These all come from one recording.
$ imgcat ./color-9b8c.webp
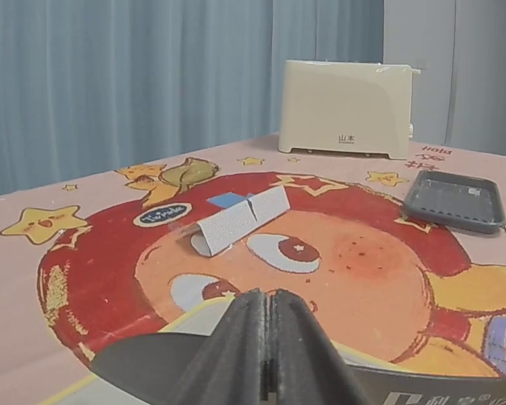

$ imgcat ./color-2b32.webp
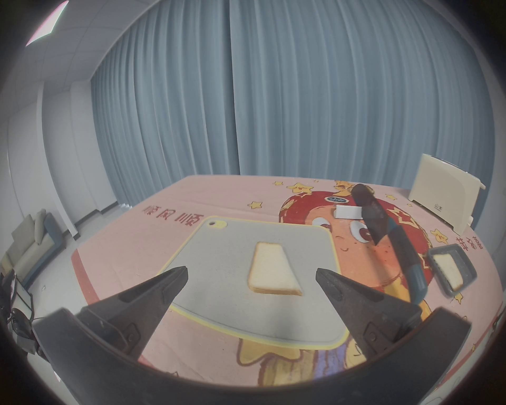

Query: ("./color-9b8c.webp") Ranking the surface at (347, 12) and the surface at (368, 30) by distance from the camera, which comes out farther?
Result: The surface at (368, 30)
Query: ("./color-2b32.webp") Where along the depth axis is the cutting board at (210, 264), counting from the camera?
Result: 18.7 cm
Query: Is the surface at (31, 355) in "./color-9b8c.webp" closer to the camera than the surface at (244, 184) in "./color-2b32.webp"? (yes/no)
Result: Yes
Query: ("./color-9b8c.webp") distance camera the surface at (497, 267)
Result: 23.8 cm
